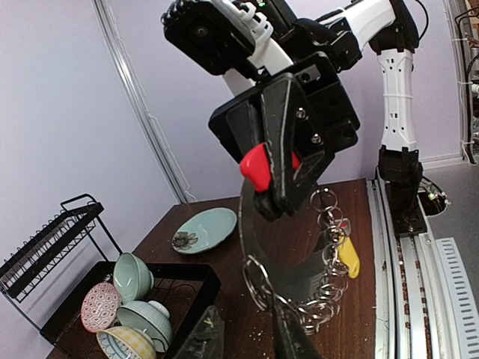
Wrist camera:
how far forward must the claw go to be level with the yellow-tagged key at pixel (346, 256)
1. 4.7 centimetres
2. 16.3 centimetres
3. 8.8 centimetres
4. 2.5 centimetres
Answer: 3.
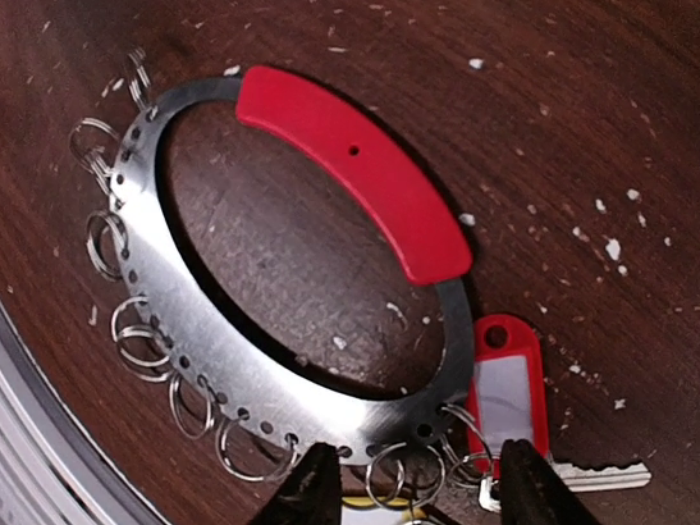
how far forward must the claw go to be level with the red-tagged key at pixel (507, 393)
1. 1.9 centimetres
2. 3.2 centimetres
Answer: 1.
